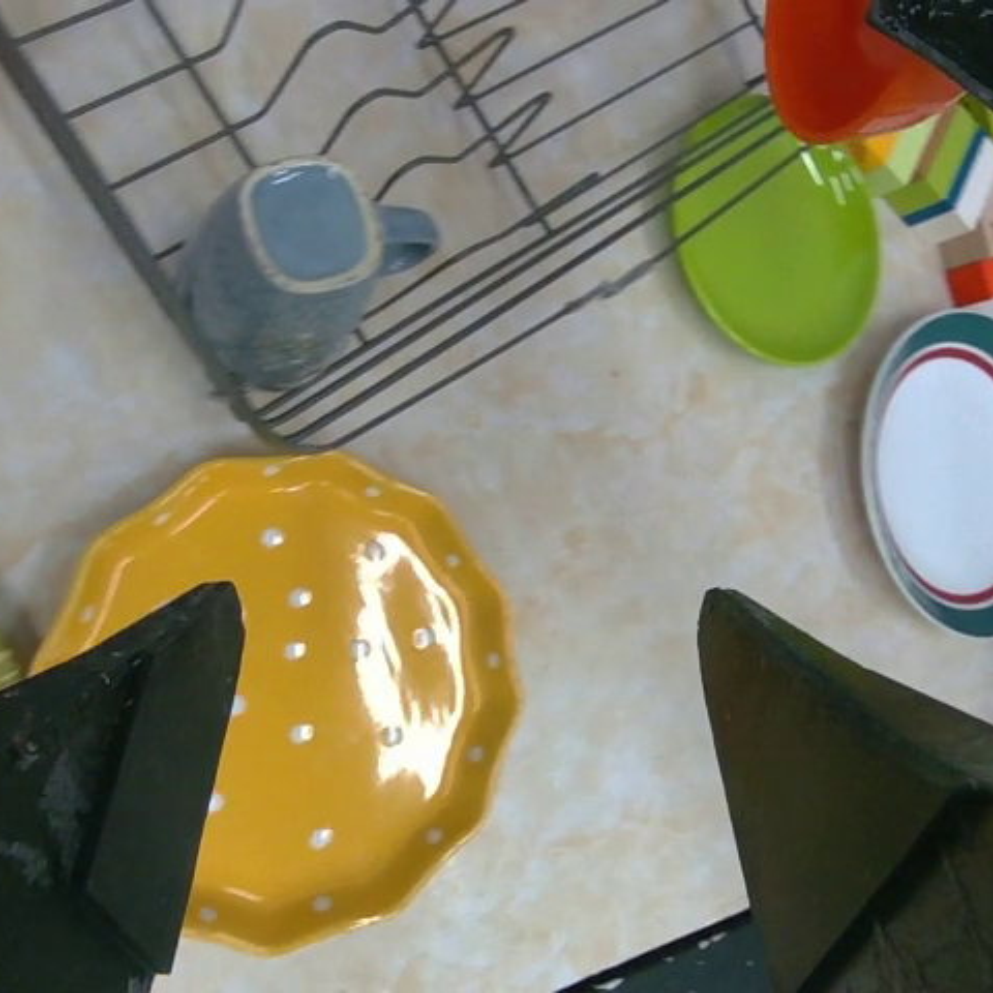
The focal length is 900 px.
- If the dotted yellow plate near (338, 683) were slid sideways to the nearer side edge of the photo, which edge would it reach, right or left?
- left
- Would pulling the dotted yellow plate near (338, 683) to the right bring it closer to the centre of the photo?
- yes
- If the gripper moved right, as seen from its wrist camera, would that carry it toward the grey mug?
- no
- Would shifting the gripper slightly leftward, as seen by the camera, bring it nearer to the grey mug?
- yes
